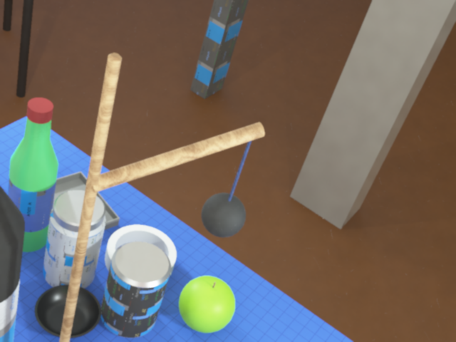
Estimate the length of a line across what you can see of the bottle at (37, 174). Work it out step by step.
True size ≈ 5.8 cm
Endpoints: (9, 172), (56, 177)
Apparent size = √((56 − 9)² + (177 − 172)²) = 47 px
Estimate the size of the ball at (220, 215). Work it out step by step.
True size ≈ 4.3 cm
Endpoints: (201, 215), (245, 215)
Apparent size = 245 − 201 = 44 px
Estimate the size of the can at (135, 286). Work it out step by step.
True size ≈ 12.5 cm
Endpoints: (123, 336), (146, 242)
Apparent size = √((146 − 123)² + (336 − 242)²) = 97 px
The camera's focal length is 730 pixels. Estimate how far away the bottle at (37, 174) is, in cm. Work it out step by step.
Depth = focal length × true size ÷ apparent size = 730 × 5.8 ÷ 47 = 90.1 cm
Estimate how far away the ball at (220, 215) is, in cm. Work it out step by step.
Depth = focal length × true size ÷ apparent size = 730 × 4.3 ÷ 44 = 71.3 cm
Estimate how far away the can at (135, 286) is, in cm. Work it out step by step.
Depth = focal length × true size ÷ apparent size = 730 × 12.5 ÷ 97 = 94.1 cm
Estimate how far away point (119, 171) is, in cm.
61.7
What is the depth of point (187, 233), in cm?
110.1
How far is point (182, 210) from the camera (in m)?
2.085
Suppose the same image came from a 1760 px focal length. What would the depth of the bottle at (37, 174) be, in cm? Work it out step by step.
Depth = focal length × true size ÷ apparent size = 1760 × 5.8 ÷ 47 = 217.2 cm
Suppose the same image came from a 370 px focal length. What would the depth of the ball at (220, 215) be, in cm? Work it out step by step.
Depth = focal length × true size ÷ apparent size = 370 × 4.3 ÷ 44 = 36.2 cm
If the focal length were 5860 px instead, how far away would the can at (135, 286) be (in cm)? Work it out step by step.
Depth = focal length × true size ÷ apparent size = 5860 × 12.5 ÷ 97 = 755.2 cm
